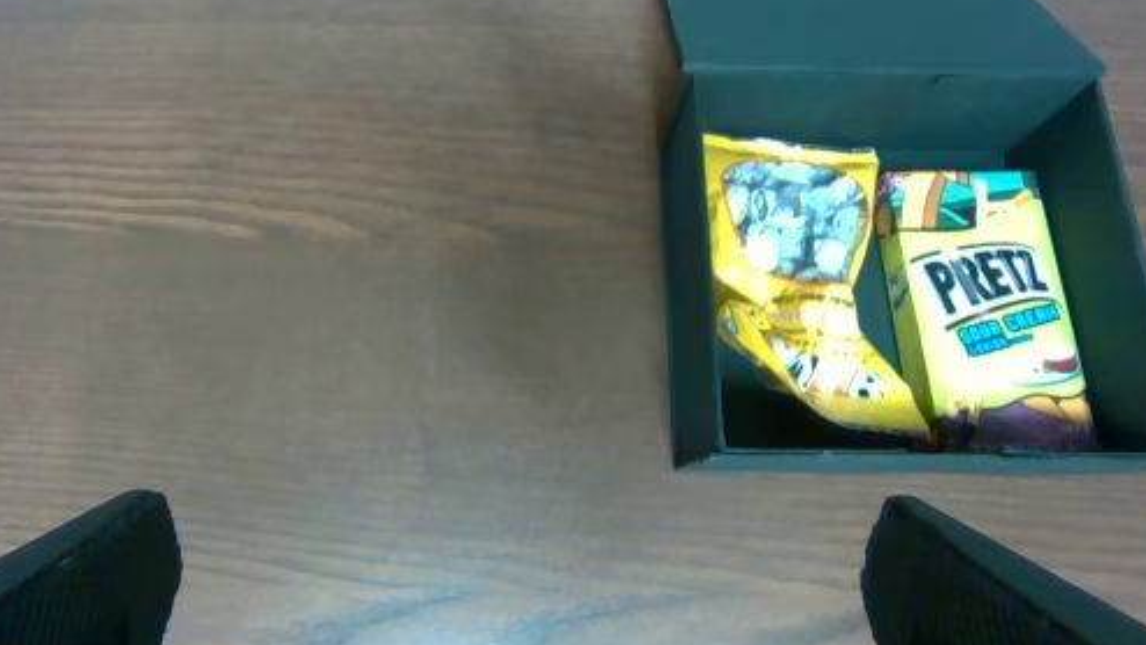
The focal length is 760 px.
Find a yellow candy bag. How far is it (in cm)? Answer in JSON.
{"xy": [789, 191], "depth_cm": 38.5}
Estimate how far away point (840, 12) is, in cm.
39.4
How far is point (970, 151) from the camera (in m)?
0.423
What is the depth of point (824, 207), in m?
0.382
